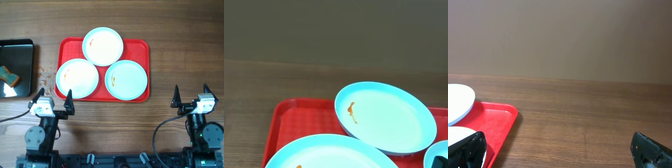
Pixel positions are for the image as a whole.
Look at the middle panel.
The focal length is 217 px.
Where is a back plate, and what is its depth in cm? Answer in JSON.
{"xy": [386, 116], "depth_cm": 42.3}
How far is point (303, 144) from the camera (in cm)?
31.8
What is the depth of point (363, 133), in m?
0.373
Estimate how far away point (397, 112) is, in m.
0.435
